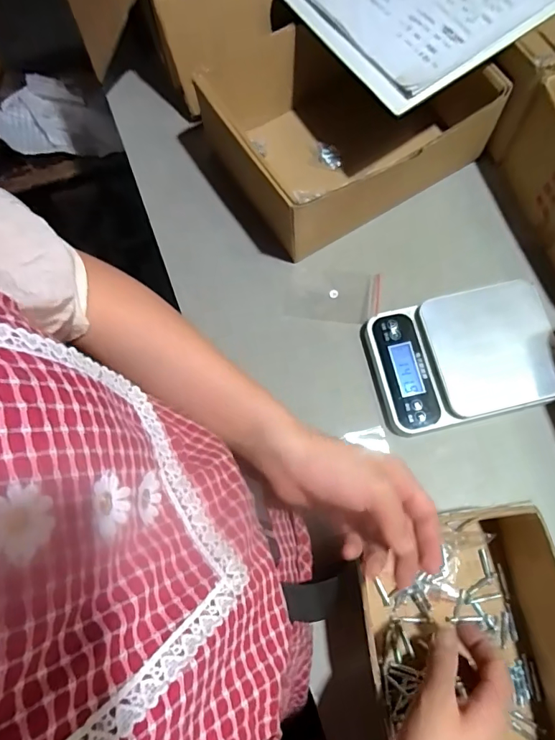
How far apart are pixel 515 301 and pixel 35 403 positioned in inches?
18.67

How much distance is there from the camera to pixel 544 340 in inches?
18.67

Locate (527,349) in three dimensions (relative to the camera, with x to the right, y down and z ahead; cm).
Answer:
(27.8, -1.8, 47.4)

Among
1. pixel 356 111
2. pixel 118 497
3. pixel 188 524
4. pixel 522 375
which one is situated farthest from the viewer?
pixel 356 111

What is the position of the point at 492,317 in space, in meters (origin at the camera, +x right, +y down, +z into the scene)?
(0.244, -0.054, 0.487)

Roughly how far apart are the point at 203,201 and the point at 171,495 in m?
0.435

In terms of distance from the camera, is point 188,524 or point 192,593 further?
point 188,524

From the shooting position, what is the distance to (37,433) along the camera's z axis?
198mm

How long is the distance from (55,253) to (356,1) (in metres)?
0.465

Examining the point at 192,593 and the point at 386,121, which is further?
the point at 386,121

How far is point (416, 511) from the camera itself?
331 mm

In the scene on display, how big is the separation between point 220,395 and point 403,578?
19.3 cm

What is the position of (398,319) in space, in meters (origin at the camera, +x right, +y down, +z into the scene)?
(0.143, -0.053, 0.512)

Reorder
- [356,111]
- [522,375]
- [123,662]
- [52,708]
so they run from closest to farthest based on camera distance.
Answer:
[52,708] → [123,662] → [522,375] → [356,111]

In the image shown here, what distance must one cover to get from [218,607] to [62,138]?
1.082m

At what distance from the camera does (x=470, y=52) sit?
494mm

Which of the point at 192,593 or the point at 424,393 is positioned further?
the point at 424,393

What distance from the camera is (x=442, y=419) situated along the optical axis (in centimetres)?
46.8

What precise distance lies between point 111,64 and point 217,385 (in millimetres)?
549

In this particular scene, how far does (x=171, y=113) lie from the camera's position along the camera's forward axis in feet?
2.124

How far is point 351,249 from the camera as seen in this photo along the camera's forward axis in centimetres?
56.4

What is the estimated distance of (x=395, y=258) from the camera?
0.549 m

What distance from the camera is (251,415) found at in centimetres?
33.3
